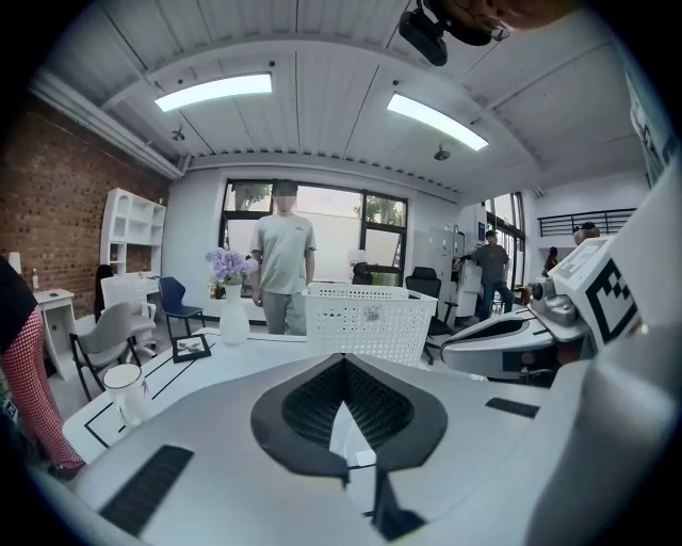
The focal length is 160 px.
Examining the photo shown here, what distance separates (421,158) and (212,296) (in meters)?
4.17

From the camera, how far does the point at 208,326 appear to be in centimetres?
208.9

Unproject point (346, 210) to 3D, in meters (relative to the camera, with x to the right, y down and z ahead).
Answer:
(0.124, -1.234, 2.912)

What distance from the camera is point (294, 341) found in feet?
1.81

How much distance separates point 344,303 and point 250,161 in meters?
3.06

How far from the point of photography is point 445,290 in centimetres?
261.6

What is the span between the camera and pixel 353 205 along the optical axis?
2.92 metres

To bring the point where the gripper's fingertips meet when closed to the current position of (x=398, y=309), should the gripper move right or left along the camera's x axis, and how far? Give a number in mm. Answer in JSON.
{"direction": "right", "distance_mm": 131}

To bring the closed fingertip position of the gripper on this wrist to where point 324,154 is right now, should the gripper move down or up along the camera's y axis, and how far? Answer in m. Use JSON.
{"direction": "up", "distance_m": 2.076}

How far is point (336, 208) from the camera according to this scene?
287.8 cm

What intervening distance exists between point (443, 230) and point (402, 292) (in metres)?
2.65

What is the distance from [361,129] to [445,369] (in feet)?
10.51

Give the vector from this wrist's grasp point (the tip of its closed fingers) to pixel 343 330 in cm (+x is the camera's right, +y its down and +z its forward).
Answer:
(0.0, 7.3, 25.6)

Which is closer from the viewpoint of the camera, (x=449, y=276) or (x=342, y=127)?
(x=342, y=127)

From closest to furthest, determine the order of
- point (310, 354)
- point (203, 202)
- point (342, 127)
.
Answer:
1. point (310, 354)
2. point (342, 127)
3. point (203, 202)

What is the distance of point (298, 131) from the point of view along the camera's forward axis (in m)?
1.76

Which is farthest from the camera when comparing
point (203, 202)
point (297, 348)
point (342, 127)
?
point (203, 202)

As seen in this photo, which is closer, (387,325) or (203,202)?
(387,325)

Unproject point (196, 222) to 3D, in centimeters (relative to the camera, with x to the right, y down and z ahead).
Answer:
(-247.1, -92.5, 215.4)

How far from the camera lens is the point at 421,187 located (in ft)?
8.94

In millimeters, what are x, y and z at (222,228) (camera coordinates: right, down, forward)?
(-2154, -864, 2498)

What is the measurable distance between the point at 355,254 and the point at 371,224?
0.94 m

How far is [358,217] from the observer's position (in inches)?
116.44

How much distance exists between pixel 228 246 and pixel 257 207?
905 millimetres

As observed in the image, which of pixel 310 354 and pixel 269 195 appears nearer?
pixel 310 354

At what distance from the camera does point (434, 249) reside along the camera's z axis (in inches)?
98.66

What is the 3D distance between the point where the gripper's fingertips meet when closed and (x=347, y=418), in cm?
25.7
